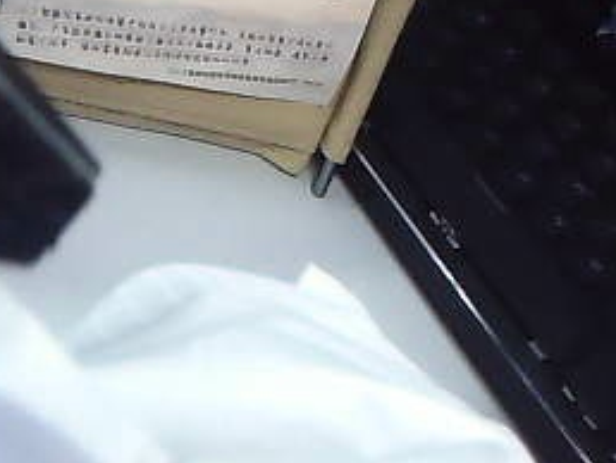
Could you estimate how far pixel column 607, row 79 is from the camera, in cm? It's 42.0 cm away.
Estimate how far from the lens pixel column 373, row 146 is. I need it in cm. It's roughly 37.1 cm from the lens.
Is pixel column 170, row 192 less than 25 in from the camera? yep
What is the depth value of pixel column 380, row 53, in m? I'd say 0.351 m.
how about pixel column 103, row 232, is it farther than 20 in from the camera nope
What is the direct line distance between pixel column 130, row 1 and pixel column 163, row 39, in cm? Close to 1.6 cm.
